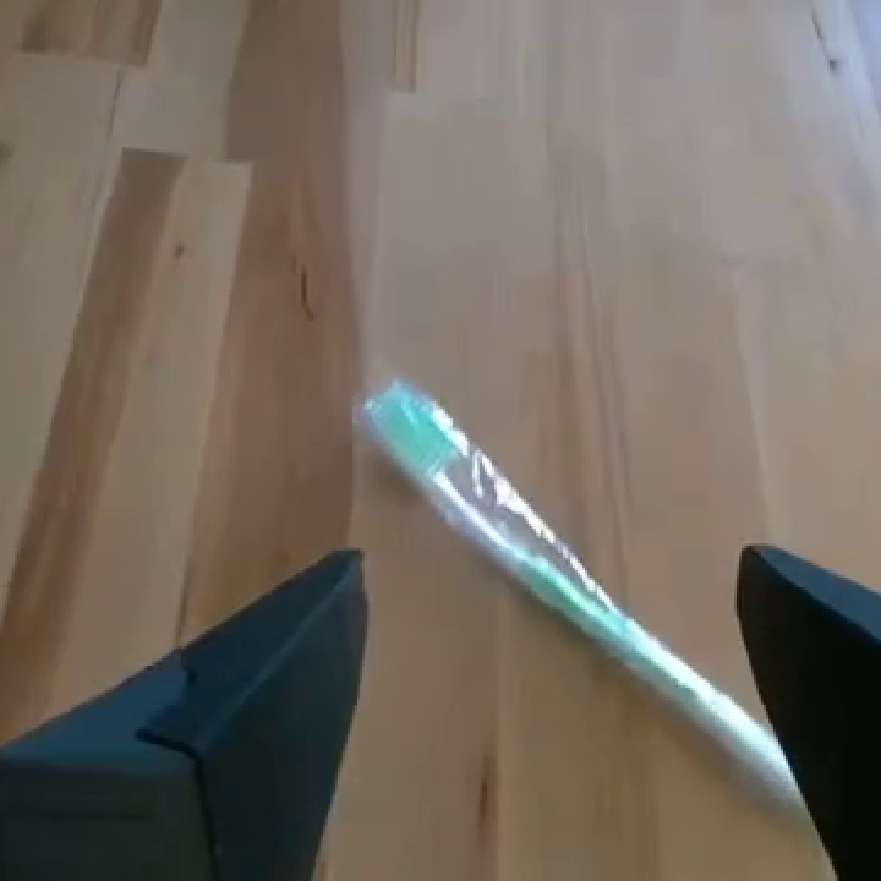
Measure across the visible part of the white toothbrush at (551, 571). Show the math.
True size ≈ 17.6 cm
Opposite edges: (372, 394), (800, 818)
Size in pixels = sqrt((800 - 372)^2 + (818 - 394)^2) = 602 px
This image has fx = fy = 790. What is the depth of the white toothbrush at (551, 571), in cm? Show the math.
Depth = focal length * true size / size in pixels = 790 * 17.6 / 602 = 23.1 cm
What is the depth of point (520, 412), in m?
0.260
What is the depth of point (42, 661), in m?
0.202
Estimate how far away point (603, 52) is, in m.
0.346
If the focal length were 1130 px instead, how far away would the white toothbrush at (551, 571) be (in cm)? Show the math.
Depth = focal length * true size / size in pixels = 1130 * 17.6 / 602 = 33.0 cm
